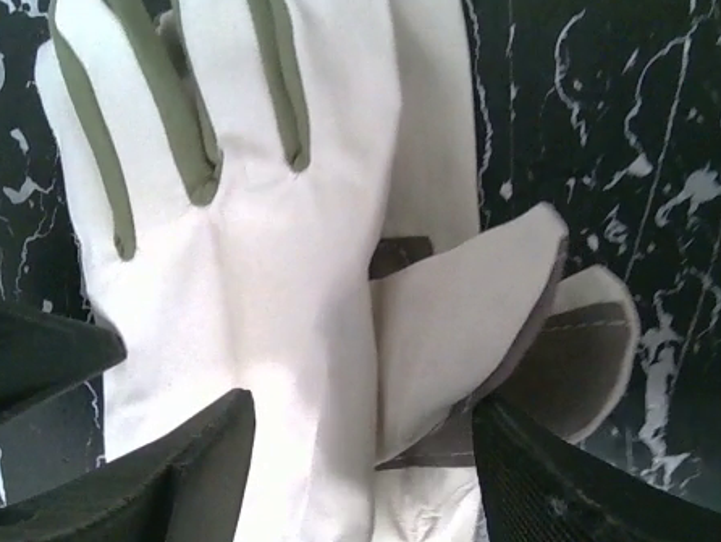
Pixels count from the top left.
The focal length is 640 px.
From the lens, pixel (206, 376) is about 208 mm away.
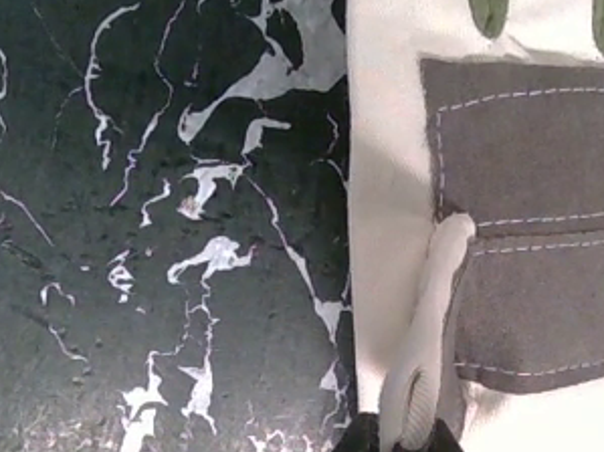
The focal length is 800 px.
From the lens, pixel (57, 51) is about 206 mm away.
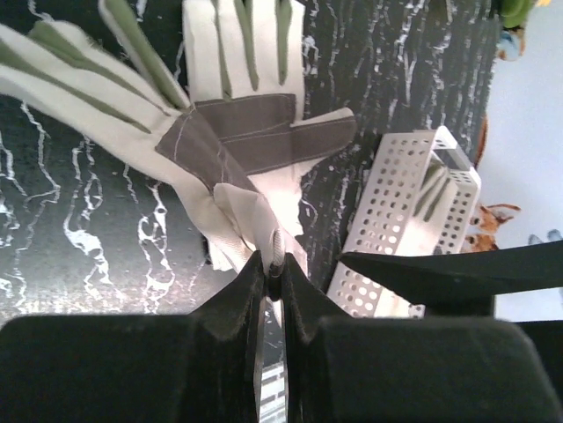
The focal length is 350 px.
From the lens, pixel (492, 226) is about 806 mm away.
